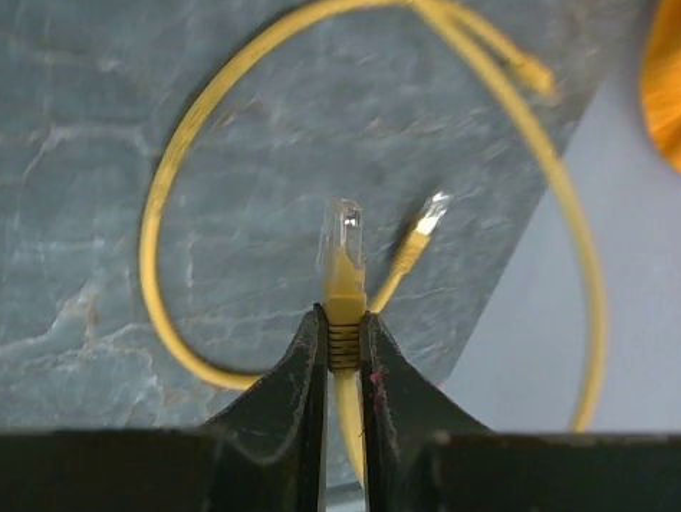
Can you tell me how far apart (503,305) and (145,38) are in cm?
28.1

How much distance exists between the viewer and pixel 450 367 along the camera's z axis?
36.6cm

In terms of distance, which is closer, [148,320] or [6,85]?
[6,85]

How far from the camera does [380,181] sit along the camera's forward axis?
0.25 m

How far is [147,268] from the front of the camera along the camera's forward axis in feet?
0.66

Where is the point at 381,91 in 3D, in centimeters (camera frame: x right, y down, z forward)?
(1.7, -6.8, 23.1)

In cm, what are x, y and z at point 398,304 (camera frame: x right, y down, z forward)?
(3.1, 2.6, 30.2)

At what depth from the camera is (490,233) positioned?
0.33 m

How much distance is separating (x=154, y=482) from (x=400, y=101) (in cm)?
22.4

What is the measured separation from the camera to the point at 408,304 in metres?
0.31

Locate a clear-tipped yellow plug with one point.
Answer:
[344, 249]

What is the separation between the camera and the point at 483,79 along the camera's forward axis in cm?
26.3

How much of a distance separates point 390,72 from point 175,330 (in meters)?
0.14

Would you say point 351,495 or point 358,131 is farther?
point 351,495

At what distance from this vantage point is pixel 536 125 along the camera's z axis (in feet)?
1.00

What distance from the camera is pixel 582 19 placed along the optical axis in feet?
0.95

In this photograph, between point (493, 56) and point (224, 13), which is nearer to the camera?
point (224, 13)

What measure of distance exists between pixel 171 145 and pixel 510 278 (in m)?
0.25
